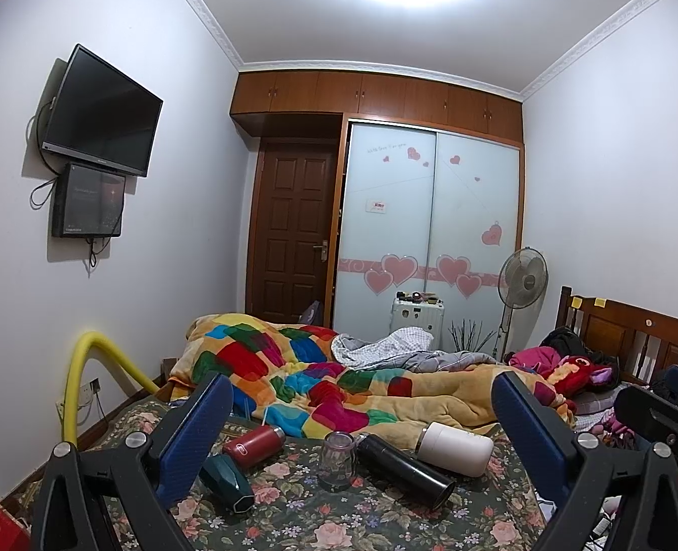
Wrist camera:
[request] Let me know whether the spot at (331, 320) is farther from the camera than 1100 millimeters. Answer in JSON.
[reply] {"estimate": true}
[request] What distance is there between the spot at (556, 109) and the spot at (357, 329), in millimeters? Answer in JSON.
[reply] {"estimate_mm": 2367}
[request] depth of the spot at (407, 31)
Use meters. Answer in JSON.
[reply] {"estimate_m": 1.638}
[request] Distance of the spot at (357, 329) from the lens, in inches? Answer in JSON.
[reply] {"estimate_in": 96.9}
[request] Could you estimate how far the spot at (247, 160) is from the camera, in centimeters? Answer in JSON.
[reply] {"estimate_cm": 301.3}
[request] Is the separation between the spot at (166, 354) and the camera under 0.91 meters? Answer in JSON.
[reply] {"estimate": false}
